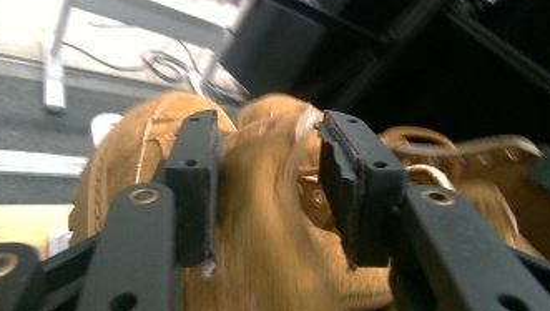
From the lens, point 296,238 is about 9.0 cm away.
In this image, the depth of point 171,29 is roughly 164.7 cm.
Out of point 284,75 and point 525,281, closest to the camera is point 525,281.
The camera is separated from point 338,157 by 9.5 cm.
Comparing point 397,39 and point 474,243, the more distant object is point 397,39.
